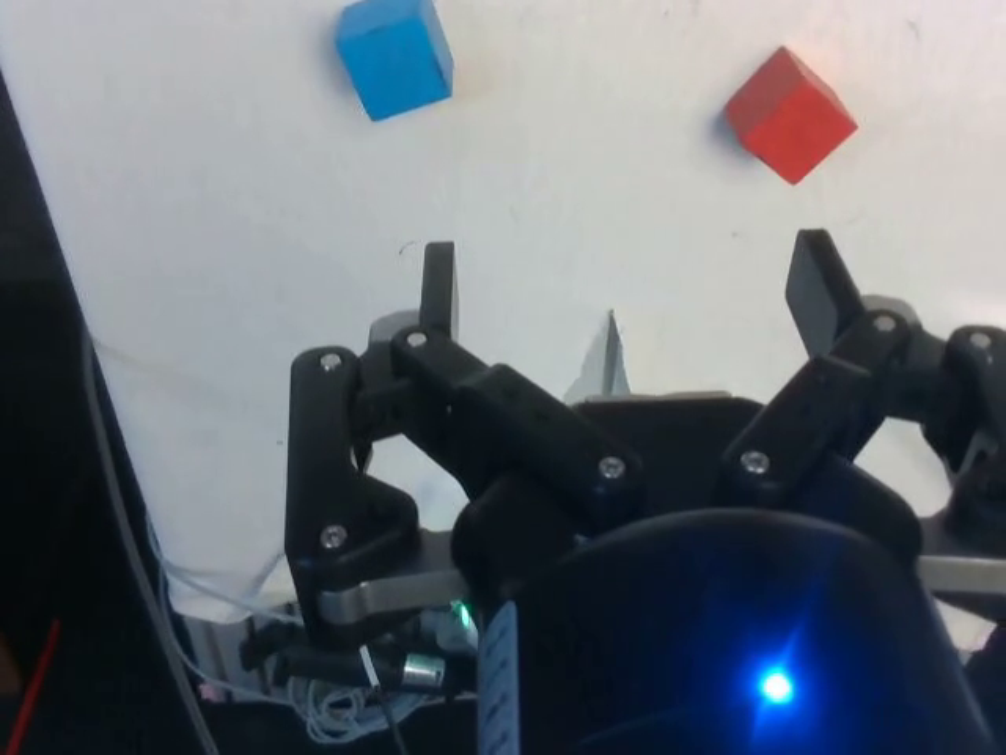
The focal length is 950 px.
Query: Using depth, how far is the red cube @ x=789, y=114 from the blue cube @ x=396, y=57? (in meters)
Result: Approximately 0.223 m
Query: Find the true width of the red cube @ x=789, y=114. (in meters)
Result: Approximately 0.067 m
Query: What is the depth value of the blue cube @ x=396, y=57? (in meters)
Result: Approximately 0.515 m
